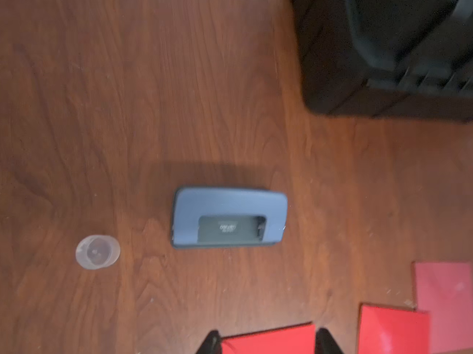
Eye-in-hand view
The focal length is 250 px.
Quick one: lateral offset from the jaws to the red envelope at pixel (444, 280)? Give it in mm. Return JSON. Use signs: + is right.
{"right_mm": 249}
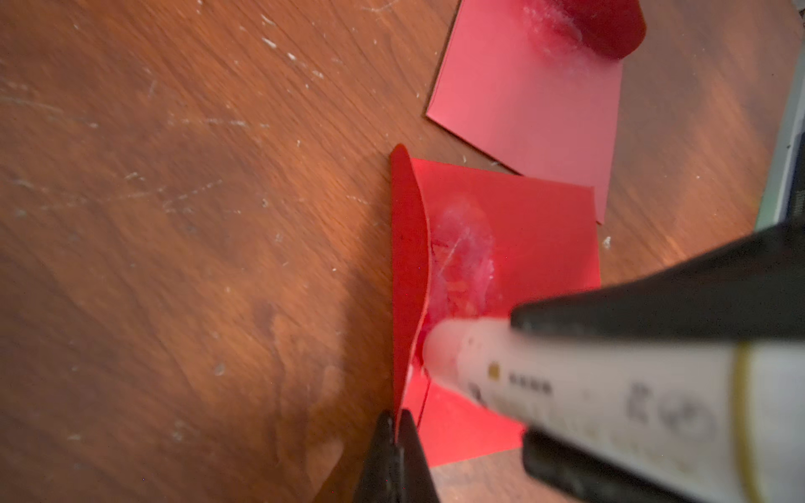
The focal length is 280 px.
Quick one: lateral offset from the jaws to the red envelope at pixel (526, 91)? Give it in mm. Return JSON. Use signs: + is right.
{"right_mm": 67}
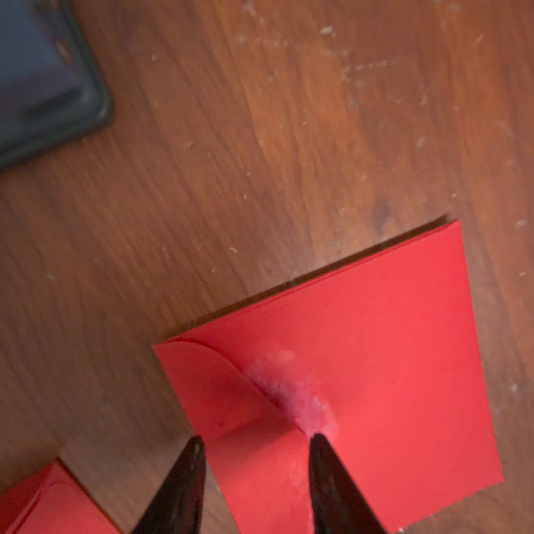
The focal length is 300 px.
Quick one: lateral offset from the jaws to the red envelope at pixel (351, 358)? Give it in mm. Return JSON. Positive means right.
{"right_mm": 32}
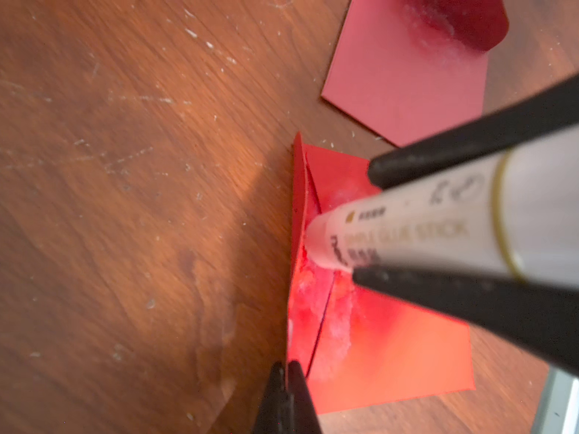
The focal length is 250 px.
Quick one: lateral offset from the jaws to the red envelope at pixel (407, 72)? Give it in mm. Return JSON. Count right as positive.
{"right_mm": 73}
